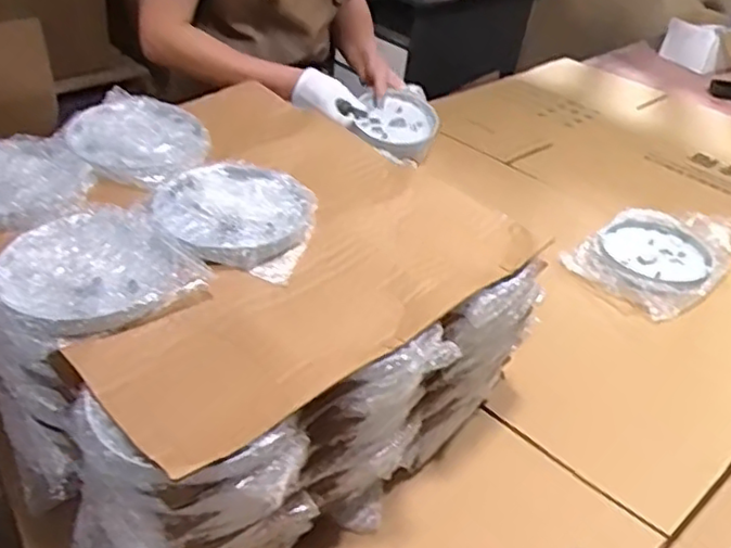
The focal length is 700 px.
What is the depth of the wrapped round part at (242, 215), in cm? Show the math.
Edges: (155, 190), (307, 238)
Actual size ≈ 14.3 cm
Size in pixels = √((307 − 155)² + (238 − 190)²) = 159 px
Distance = focal length × actual size ÷ size in pixels = 700 × 14.3 ÷ 159 = 63.0 cm
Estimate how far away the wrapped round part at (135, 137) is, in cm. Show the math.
Edges: (70, 118), (202, 163)
Actual size ≈ 14.0 cm
Size in pixels = √((202 − 70)² + (163 − 118)²) = 139 px
Distance = focal length × actual size ÷ size in pixels = 700 × 14.0 ÷ 139 = 70.5 cm
